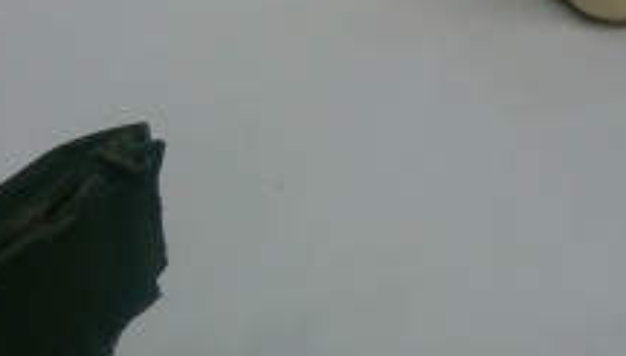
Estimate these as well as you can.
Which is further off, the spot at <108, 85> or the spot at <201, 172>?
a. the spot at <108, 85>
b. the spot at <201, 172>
a
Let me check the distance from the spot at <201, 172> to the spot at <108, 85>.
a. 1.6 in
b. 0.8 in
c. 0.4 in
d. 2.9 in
d
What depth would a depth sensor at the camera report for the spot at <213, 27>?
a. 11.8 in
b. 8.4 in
a
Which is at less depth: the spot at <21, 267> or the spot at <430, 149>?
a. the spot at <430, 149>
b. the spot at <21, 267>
b
